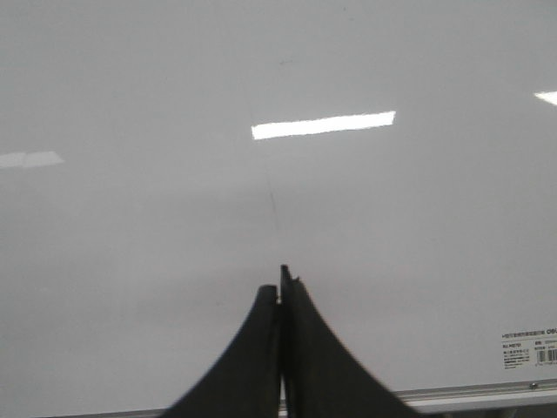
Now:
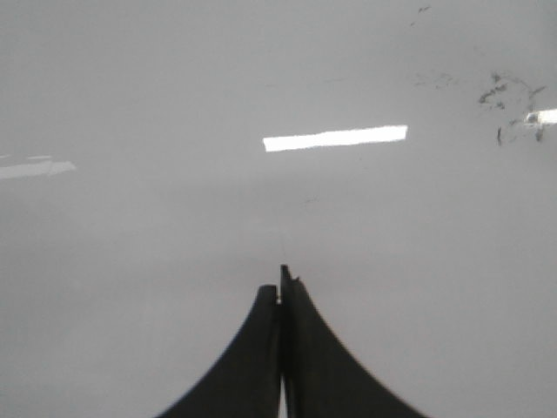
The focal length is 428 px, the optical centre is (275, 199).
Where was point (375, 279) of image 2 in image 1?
[358, 157]
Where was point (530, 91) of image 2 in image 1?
out of view
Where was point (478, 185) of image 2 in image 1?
[477, 35]
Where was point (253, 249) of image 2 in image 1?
[214, 124]
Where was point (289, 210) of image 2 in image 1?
[255, 74]
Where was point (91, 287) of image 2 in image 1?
[23, 177]
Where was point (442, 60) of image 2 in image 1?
out of view
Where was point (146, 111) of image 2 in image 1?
out of view
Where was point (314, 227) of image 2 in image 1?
[286, 94]
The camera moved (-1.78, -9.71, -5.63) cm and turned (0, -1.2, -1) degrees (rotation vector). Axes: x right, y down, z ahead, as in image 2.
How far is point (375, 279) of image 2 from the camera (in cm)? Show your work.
Match in image 1: (358, 157)
Lens distortion: small
With the camera's turn undone = (358, 157) rotated by (0, 1.2, 1) degrees = (368, 158)
Disparity in y = 158 - 279 = -121 px
Pixels from centre = 158 - 199 = -41 px
Depth = (focal length * move down - pixels from centre * move ahead) / disparity = (428 * (-9.71) - (-41) * (-5.63)) / (-121) = (-4155.88 - 230.83) / (-121) = -4386.71 / (-121) = 36.3 cm
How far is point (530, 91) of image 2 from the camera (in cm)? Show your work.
Match in image 1: out of view, so can't triangulate
Depth ~ 33.5 cm
